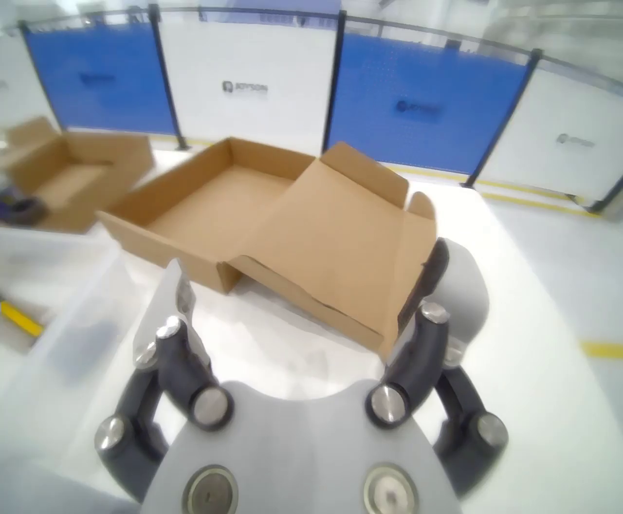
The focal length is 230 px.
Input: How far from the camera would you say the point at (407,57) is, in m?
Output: 1.702
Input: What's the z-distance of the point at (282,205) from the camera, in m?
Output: 0.346
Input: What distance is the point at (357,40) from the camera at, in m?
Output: 1.674
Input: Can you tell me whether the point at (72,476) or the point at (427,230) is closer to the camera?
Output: point at (72,476)
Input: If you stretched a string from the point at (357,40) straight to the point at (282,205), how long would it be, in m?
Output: 2.053
